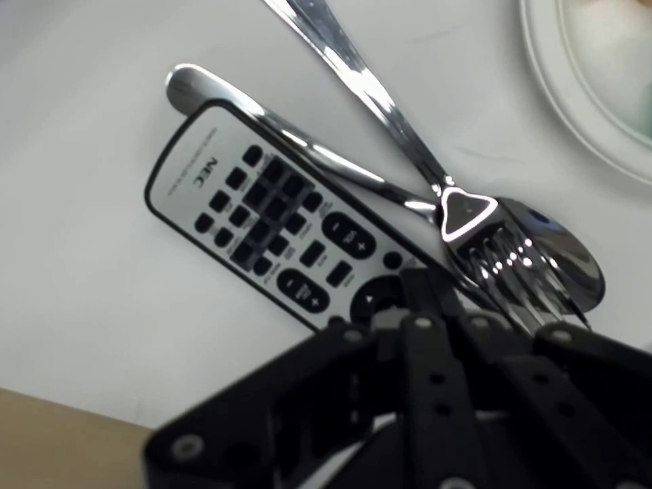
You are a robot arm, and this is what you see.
### Quick one: depth of the surface at x=295, y=386? Answer in m.
0.101 m

### Please determine how far apart the surface at x=108, y=288 and the surface at x=193, y=375 are. Answer in m.
0.052 m

### camera to the surface at x=108, y=288 longer than camera to the surface at x=363, y=60?
Yes

### Is the surface at x=600, y=117 further away from the camera than the surface at x=193, y=375?
No

### How far away does the surface at x=496, y=257 sit from the point where this was shot? Answer in m.
0.186 m

### The surface at x=498, y=164 is how far from the surface at x=295, y=386? Answer in m.
0.127 m

### Say how far the surface at x=363, y=60 is from the surface at x=600, y=117. Answer in m.
0.086 m

